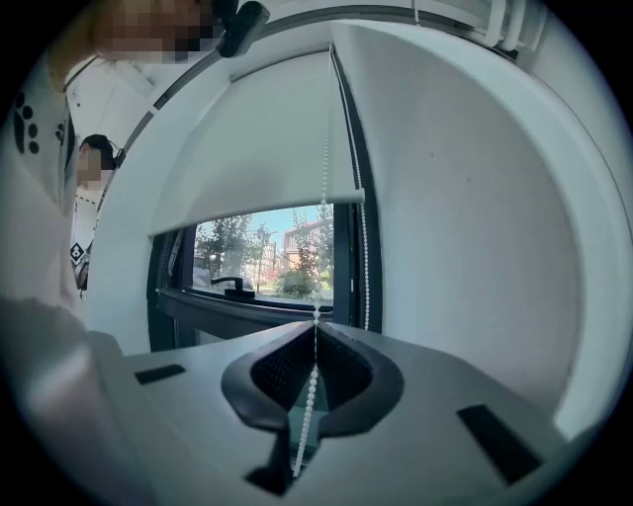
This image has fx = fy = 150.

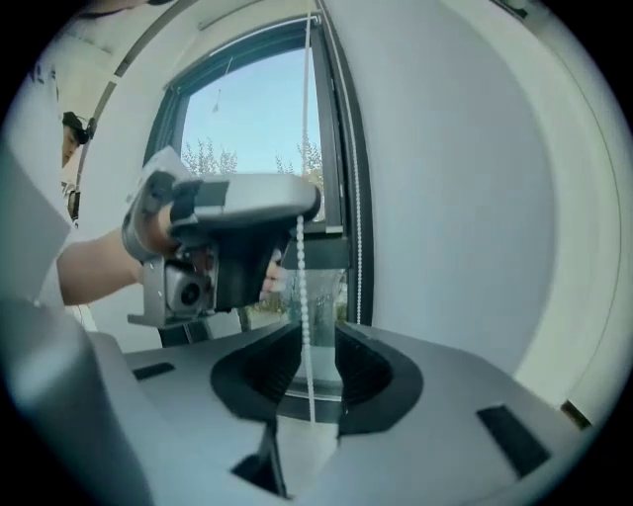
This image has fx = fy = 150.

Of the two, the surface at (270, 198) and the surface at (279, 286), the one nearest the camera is the surface at (270, 198).
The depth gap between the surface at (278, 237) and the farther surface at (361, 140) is 9.5 centimeters.
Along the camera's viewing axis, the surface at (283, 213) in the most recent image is 10.5 centimeters out.
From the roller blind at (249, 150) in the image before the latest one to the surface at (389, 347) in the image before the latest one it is 45.3 centimeters.
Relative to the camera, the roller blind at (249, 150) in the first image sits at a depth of 32.1 centimeters.
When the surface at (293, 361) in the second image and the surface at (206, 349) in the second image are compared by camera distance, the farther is the surface at (293, 361) in the second image.
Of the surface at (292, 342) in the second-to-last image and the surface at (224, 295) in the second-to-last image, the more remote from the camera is the surface at (224, 295) in the second-to-last image.
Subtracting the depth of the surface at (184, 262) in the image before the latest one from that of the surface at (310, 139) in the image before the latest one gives -20.7 centimeters.
